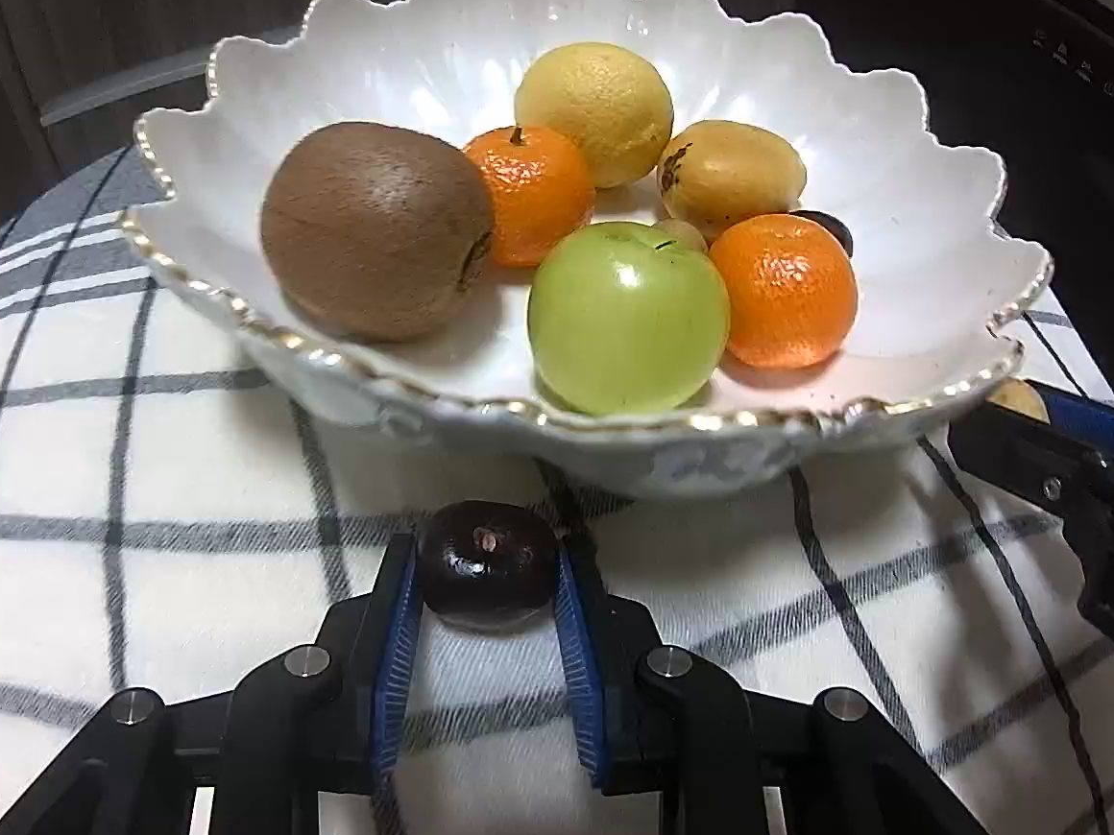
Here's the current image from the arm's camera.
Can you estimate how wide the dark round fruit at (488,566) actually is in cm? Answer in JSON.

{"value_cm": 2.7}

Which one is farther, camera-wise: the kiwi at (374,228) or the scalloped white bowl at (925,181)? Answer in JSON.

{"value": "scalloped white bowl"}

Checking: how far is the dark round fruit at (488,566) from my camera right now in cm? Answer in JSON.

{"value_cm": 10.7}

